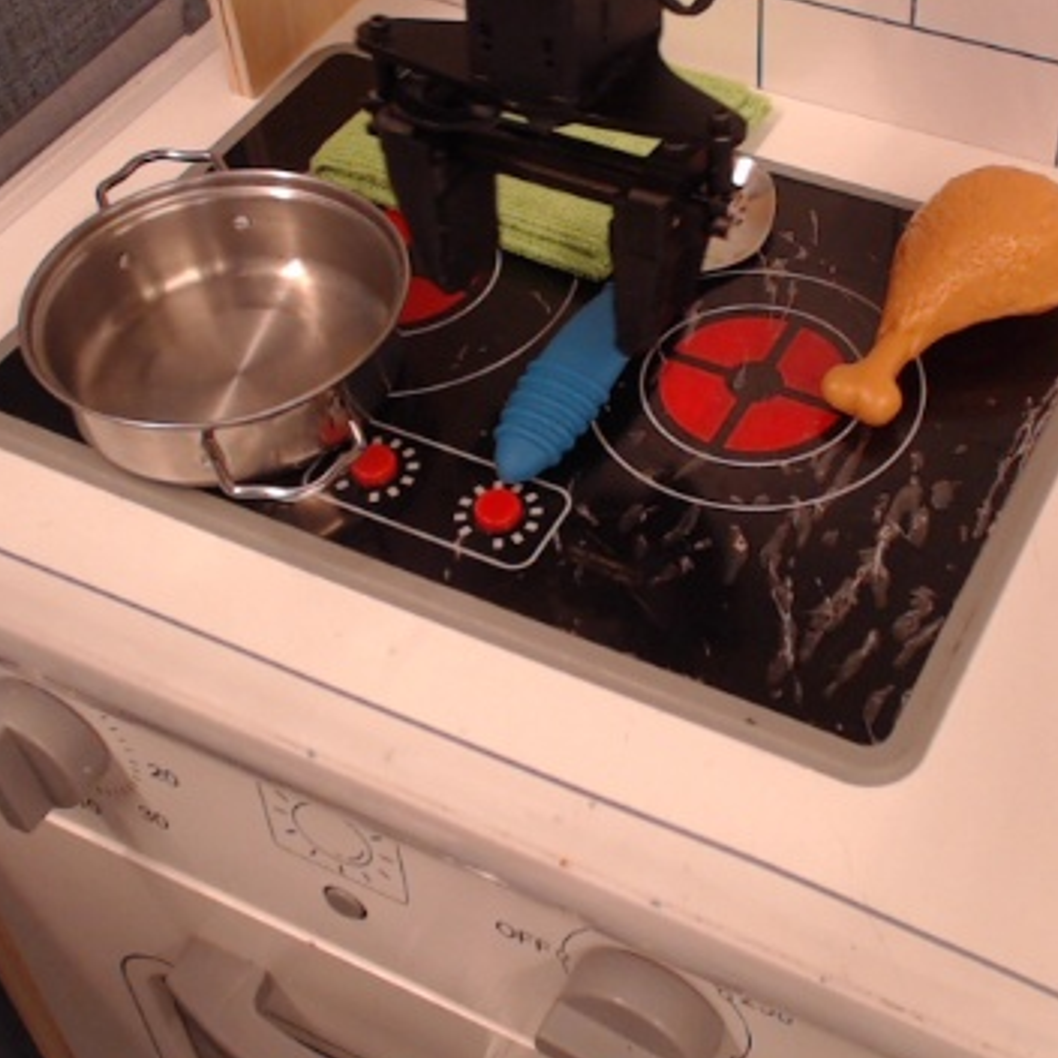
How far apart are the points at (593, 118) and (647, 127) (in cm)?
1.3
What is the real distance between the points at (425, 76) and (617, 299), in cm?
7.3
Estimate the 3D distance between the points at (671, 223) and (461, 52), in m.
0.07
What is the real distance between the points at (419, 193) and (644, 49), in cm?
6.6
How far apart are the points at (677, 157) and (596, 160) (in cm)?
2.3
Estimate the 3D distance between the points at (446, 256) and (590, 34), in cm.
8.2
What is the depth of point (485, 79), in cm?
42.3
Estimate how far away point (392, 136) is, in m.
0.44
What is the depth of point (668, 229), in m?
0.42
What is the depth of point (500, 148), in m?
0.44
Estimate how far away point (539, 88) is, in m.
0.42
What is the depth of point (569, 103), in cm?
41.7
